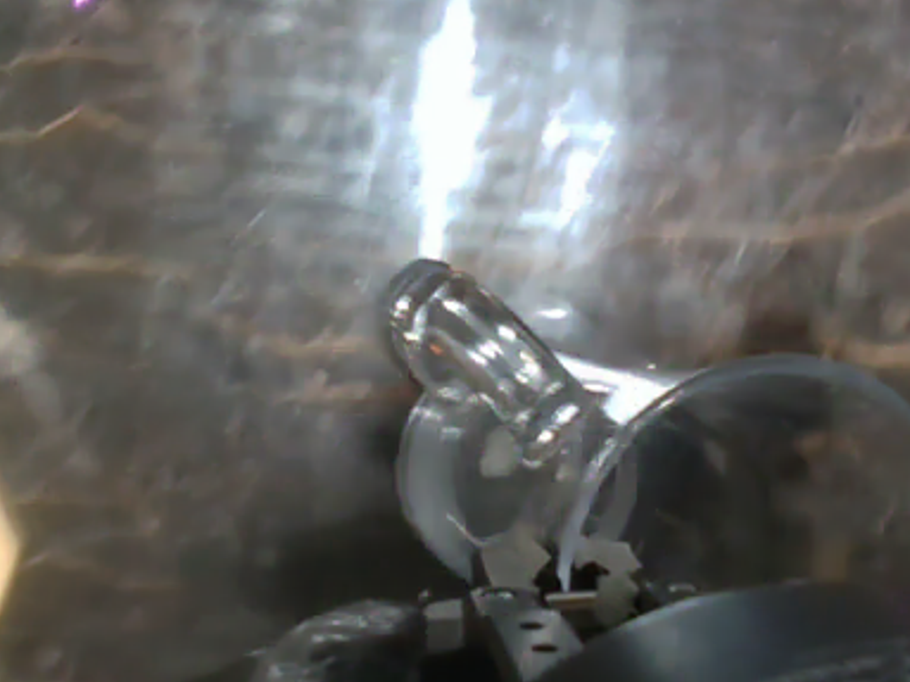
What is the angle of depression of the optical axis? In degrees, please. 84
